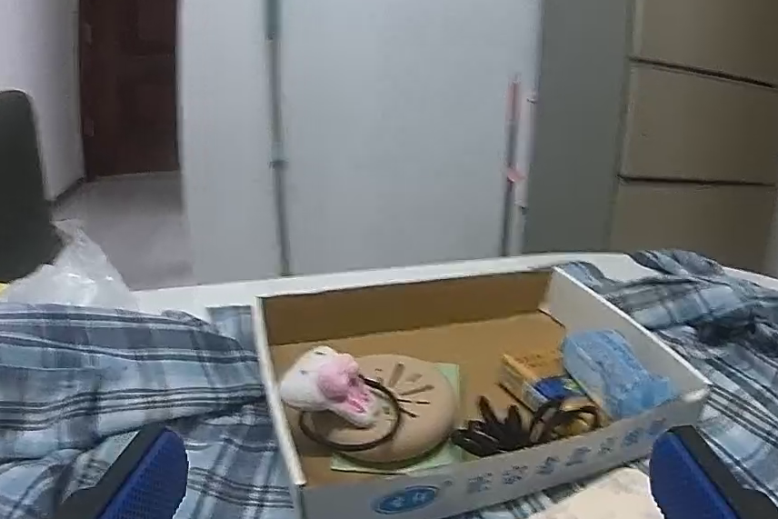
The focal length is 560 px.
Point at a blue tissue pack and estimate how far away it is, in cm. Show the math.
Location: (599, 361)
Endpoints: (590, 397), (633, 353)
Size in the image = √((633 - 590)² + (397 - 353)²) = 62 px
Physical size ≈ 3.5 cm
Depth = focal length × physical size / size in the image = 560 × 3.5 / 62 = 31.6 cm
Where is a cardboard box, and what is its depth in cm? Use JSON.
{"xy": [457, 320], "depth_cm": 42.9}
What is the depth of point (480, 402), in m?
0.309
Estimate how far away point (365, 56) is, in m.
1.349
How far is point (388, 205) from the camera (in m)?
1.510
